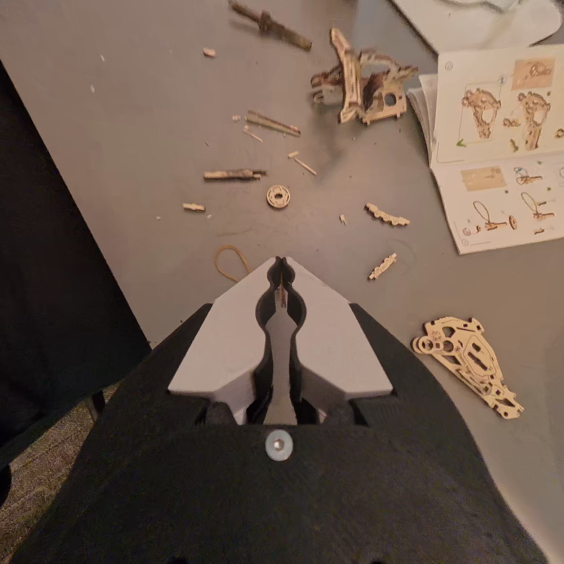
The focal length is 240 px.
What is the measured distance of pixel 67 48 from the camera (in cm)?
23.1

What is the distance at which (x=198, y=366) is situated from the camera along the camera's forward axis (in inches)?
2.75

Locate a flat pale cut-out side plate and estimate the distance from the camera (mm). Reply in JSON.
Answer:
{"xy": [467, 363], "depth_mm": 190}

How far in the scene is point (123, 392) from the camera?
2.48 inches

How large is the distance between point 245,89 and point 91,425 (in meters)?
1.065

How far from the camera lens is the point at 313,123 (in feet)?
0.760

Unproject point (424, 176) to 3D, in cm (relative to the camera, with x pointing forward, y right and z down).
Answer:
(22.6, 13.7, -10.1)

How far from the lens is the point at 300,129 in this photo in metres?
0.230

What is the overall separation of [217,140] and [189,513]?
255 millimetres

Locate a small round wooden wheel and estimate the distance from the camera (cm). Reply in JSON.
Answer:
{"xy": [278, 196], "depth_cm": 21.6}

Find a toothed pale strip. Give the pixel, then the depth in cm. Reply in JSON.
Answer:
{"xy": [386, 214], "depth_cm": 21.3}

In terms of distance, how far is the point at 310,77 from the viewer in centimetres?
24.1

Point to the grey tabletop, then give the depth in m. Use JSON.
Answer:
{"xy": [146, 122], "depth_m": 0.221}

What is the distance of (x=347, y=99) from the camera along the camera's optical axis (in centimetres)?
17.9

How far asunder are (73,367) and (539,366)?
16.33 inches

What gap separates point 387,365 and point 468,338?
0.175 meters

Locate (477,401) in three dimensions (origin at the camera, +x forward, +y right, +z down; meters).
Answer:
(0.189, 0.156, 0.095)

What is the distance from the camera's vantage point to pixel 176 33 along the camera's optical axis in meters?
0.242

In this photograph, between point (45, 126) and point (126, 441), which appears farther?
point (45, 126)

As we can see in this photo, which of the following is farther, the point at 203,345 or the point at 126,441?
the point at 203,345

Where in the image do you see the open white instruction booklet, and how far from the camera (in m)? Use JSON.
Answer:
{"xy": [500, 146], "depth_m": 0.227}

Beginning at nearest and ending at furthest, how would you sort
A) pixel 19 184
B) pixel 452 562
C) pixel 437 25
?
1. pixel 452 562
2. pixel 19 184
3. pixel 437 25
